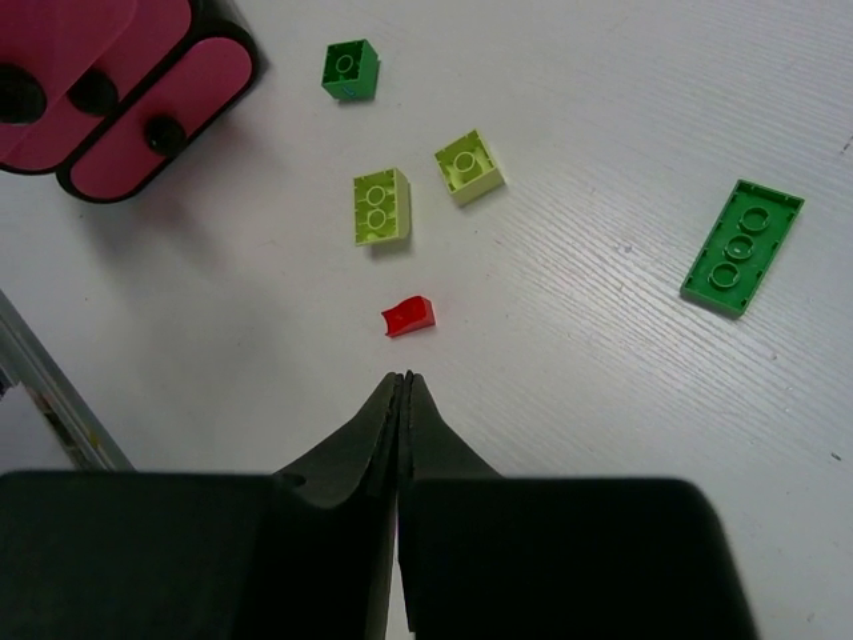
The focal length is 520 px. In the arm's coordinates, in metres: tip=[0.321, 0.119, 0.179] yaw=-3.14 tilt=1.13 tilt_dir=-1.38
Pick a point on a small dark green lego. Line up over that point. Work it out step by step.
Small dark green lego: pixel (756, 219)
Going straight down, the gripper lands at: (521, 413)
Offset right in the picture ≈ 0.126 m
Offset up in the picture ≈ 0.096 m
Picture right, in the arm's axes = (cos(yaw), sin(yaw)) = (cos(-3.14), sin(-3.14)) = (-1.000, -0.002)
Picture up, in the arm's axes = (-sin(yaw), cos(yaw)) = (0.002, -1.000)
Move = offset right × picture right + offset up × picture up = 0.126 × (-1.000, -0.002) + 0.096 × (0.002, -1.000) = (-0.126, -0.096) m
Goal = tip + move = (0.321, 0.119) + (-0.126, -0.096) = (0.195, 0.023) m
Distance to move = √((-0.126)² + (-0.096)²) = 0.158 m
Already lined up (within 0.02 m)? 0.158 ≥ 0.02, so no
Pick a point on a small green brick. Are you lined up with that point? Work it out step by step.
Small green brick: pixel (383, 200)
Going straight down, the gripper lands at: (521, 413)
Offset right in the picture ≈ -0.080 m
Offset up in the picture ≈ 0.134 m
Picture right, in the arm's axes = (cos(yaw), sin(yaw)) = (cos(-3.14), sin(-3.14)) = (-1.000, -0.002)
Picture up, in the arm's axes = (-sin(yaw), cos(yaw)) = (0.002, -1.000)
Move = offset right × picture right + offset up × picture up = -0.080 × (-1.000, -0.002) + 0.134 × (0.002, -1.000) = (0.080, -0.134) m
Goal = tip + move = (0.321, 0.119) + (0.080, -0.134) = (0.401, -0.015) m
Distance to move = √(0.080² + (-0.134)²) = 0.156 m
Lined up (within 0.02 m)? 0.156 ≥ 0.02, so no
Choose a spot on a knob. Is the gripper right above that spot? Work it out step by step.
Knob: pixel (21, 94)
Going straight down, the gripper lands at: (521, 413)
Offset right in the picture ≈ -0.230 m
Offset up in the picture ≈ 0.161 m
Picture right, in the arm's axes = (cos(yaw), sin(yaw)) = (cos(-3.14), sin(-3.14)) = (-1.000, -0.002)
Picture up, in the arm's axes = (-sin(yaw), cos(yaw)) = (0.002, -1.000)
Move = offset right × picture right + offset up × picture up = -0.230 × (-1.000, -0.002) + 0.161 × (0.002, -1.000) = (0.230, -0.161) m
Goal = tip + move = (0.321, 0.119) + (0.230, -0.161) = (0.551, -0.042) m
Distance to move = √(0.230² + (-0.161)²) = 0.281 m
Lined up (within 0.02 m)? 0.281 ≥ 0.02, so no
